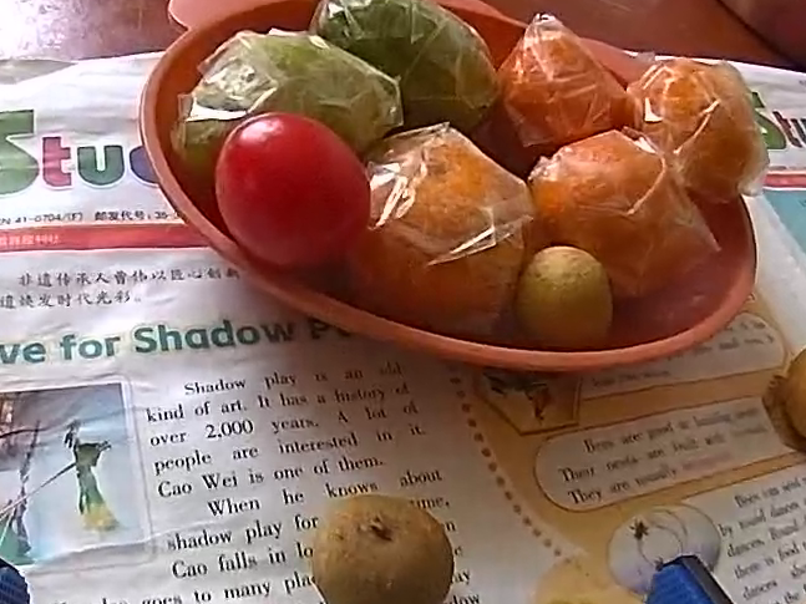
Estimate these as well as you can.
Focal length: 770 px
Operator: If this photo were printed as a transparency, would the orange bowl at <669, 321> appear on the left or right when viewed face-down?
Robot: Left
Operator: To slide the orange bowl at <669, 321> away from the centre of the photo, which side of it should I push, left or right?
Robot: Left
